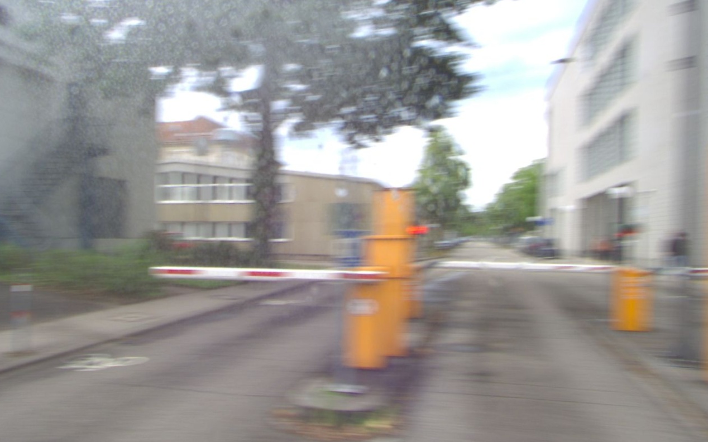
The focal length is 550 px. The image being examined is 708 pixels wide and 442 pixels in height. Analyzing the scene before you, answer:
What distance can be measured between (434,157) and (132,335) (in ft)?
138

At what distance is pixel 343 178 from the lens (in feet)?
116

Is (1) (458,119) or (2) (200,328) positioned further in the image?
(1) (458,119)

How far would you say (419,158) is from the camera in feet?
158

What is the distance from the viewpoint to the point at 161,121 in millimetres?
24232

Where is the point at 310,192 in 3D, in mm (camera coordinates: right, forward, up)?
(-2939, 35897, 1760)

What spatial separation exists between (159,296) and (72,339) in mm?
4498

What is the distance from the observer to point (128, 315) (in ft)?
30.8

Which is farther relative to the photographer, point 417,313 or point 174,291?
point 174,291

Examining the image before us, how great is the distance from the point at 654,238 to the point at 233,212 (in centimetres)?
2444

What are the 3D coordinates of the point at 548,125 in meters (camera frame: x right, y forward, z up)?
(23.31, 69.80, 11.05)

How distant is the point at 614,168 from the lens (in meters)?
37.0

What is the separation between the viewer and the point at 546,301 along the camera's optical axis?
523 inches

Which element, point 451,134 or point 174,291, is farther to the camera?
point 451,134

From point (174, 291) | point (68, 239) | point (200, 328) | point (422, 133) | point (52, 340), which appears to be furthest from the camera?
point (422, 133)

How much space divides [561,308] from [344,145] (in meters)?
13.5

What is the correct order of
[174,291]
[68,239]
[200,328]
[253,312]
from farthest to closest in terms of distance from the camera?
[68,239] > [174,291] > [253,312] > [200,328]

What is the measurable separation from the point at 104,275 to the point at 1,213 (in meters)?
5.38

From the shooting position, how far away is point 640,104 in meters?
31.6

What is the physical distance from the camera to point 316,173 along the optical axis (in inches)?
1409

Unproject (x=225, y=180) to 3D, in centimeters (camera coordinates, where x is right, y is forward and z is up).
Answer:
(-899, 3777, 272)

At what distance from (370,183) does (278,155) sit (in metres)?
17.7

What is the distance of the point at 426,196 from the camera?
142 ft
